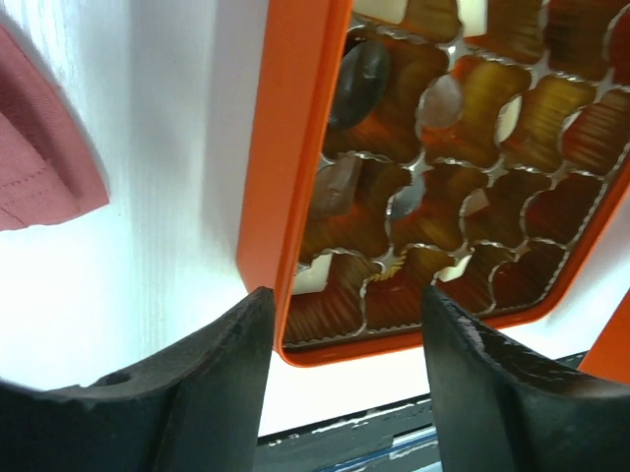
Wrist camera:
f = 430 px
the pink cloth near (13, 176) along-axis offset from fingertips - 1.6 cm
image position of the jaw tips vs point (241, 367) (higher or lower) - higher
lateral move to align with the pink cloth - left 10.1 cm
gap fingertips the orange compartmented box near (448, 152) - 9.0 cm
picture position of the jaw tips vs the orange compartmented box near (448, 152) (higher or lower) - lower
